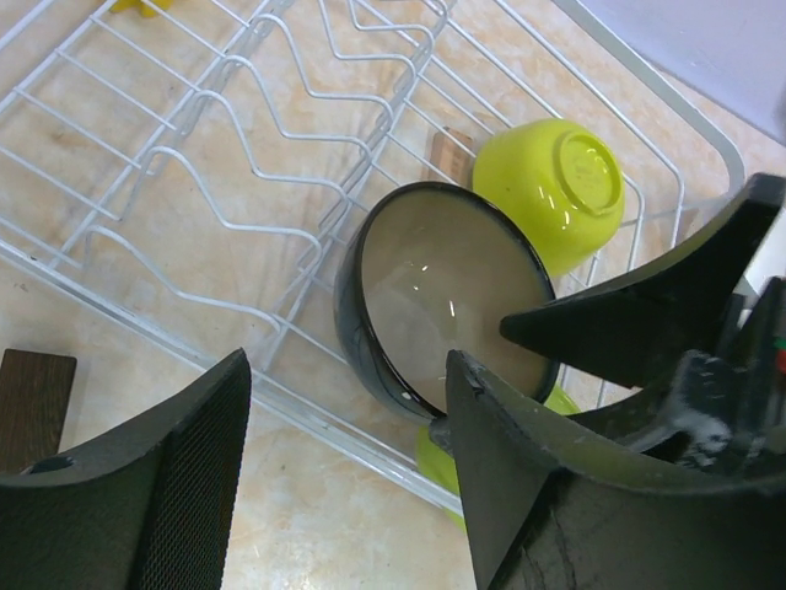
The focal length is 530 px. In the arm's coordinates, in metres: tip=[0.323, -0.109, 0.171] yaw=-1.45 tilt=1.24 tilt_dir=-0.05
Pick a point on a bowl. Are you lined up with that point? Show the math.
Bowl: at (442, 271)
Where the gripper would land if lowered straight down: (218, 415)
Error right in the image: about 0.104 m
Error up in the image: about 0.079 m
Image right, in the arm's axes = (cos(yaw), sin(yaw)) = (cos(-1.45), sin(-1.45)) = (0.121, -0.993)
Image up, in the arm's axes = (-sin(yaw), cos(yaw)) = (0.993, 0.121)
Move = error right * image right + error up * image up = 0.104 * (0.121, -0.993) + 0.079 * (0.993, 0.121) = (0.091, -0.094) m
New position = tip + move = (0.323, -0.109) + (0.091, -0.094) = (0.414, -0.203) m
Distance to move = sqrt(0.091^2 + (-0.094)^2) = 0.131 m
Lined up (within 0.02 m)? 0.131 >= 0.02, so no
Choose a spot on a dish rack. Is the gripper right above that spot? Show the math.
Dish rack: at (165, 154)
Where the gripper would land if lowered straight down: (218, 415)
Error right in the image: about -0.044 m
Error up in the image: about 0.143 m
Image right, in the arm's axes = (cos(yaw), sin(yaw)) = (cos(-1.45), sin(-1.45)) = (0.121, -0.993)
Image up, in the arm's axes = (-sin(yaw), cos(yaw)) = (0.993, 0.121)
Move = error right * image right + error up * image up = -0.044 * (0.121, -0.993) + 0.143 * (0.993, 0.121) = (0.137, 0.061) m
New position = tip + move = (0.323, -0.109) + (0.137, 0.061) = (0.460, -0.048) m
Distance to move = sqrt(0.137^2 + 0.061^2) = 0.150 m
Lined up (within 0.02 m)? 0.150 >= 0.02, so no
